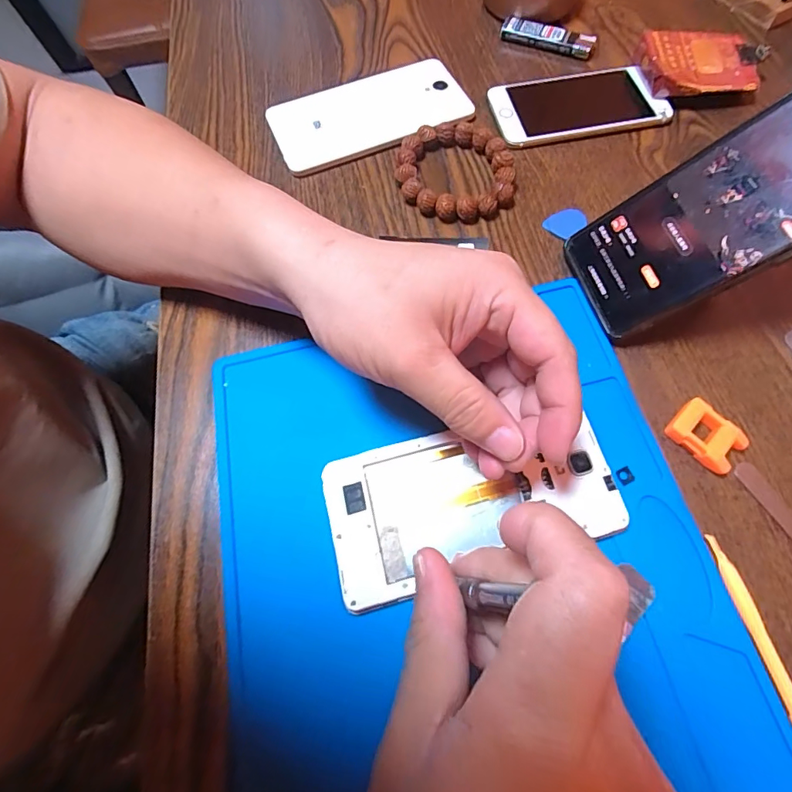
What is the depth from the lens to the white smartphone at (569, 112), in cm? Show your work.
Opposite edges: (496, 125), (667, 100)
Actual size across the view ≈ 13.7 cm
Size in the image = √((667 − 496)² + (125 − 100)²) = 173 px
Focal length ≈ 470 px
Depth = focal length × actual size ÷ size in the image = 470 × 13.7 ÷ 173 = 37.2 cm
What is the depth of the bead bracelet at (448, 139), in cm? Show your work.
Opposite edges: (394, 173), (516, 173)
Actual size across the view ≈ 8.7 cm
Size in the image = 516 − 394 = 122 px
Depth = focal length × actual size ÷ size in the image = 470 × 8.7 ÷ 122 = 33.5 cm
